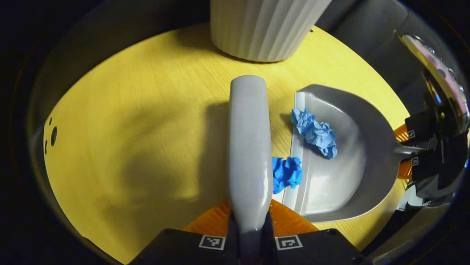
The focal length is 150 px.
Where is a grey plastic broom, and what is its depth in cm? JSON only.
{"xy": [248, 148], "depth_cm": 10.6}
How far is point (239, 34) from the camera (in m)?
0.16
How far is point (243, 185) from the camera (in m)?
0.10
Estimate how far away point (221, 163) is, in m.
0.16
